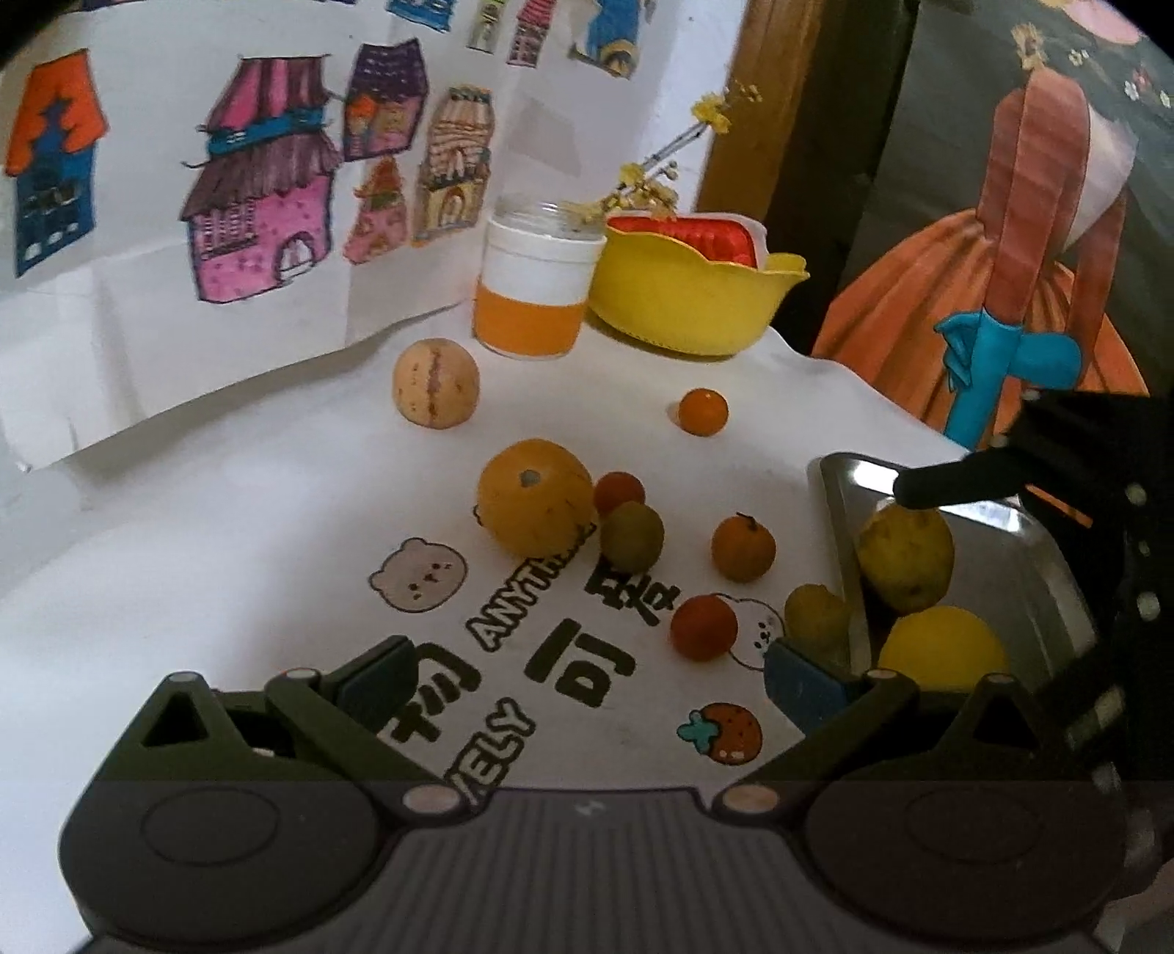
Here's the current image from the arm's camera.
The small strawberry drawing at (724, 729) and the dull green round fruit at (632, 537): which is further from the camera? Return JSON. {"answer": "dull green round fruit"}
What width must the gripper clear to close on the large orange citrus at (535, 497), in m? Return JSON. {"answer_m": 0.044}
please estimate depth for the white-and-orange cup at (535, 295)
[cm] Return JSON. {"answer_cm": 33.9}
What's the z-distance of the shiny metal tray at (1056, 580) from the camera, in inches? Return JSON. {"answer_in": 10.6}
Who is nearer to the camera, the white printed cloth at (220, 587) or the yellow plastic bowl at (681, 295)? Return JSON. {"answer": "white printed cloth"}
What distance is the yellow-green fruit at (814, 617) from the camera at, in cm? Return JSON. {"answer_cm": 20.5}
